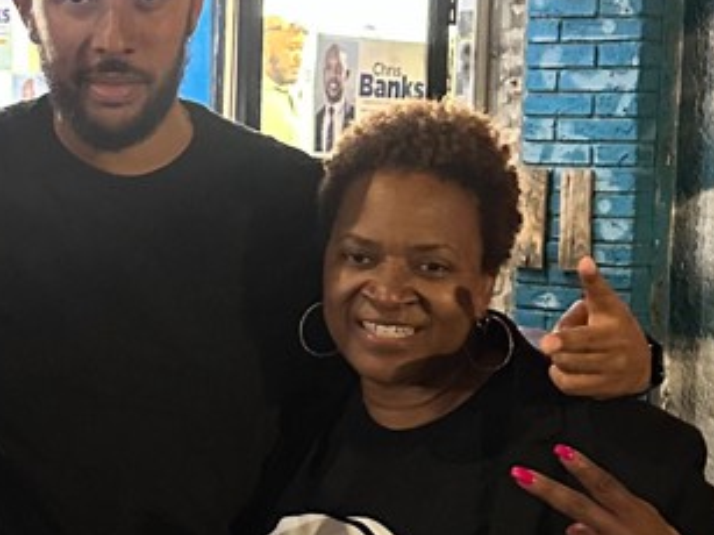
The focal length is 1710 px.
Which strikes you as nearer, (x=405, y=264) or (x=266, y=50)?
(x=405, y=264)

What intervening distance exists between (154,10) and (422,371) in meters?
0.68

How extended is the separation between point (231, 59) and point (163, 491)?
491 cm

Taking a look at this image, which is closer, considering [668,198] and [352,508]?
[352,508]

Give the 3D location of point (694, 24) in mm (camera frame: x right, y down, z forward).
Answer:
(1214, -887, 6437)

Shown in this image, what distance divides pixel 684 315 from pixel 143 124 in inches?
168

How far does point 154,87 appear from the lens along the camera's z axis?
256 centimetres

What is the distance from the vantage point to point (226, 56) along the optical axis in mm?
7283

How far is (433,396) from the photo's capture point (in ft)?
7.91

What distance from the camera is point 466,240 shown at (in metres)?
2.40

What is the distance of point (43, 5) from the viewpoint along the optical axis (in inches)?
101

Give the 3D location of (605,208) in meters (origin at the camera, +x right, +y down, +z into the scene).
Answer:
(0.89, -0.22, 6.36)

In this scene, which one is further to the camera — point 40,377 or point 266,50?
point 266,50

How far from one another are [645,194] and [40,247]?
161 inches

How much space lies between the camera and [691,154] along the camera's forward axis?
6.47 metres

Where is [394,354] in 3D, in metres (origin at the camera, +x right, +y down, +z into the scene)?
(0.05, 0.12, 2.36)

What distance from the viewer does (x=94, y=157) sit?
8.52ft

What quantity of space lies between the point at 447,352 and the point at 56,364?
58 centimetres

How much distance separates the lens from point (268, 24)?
21.9ft

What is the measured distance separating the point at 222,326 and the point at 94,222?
0.25m

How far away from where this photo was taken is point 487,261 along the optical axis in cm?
244
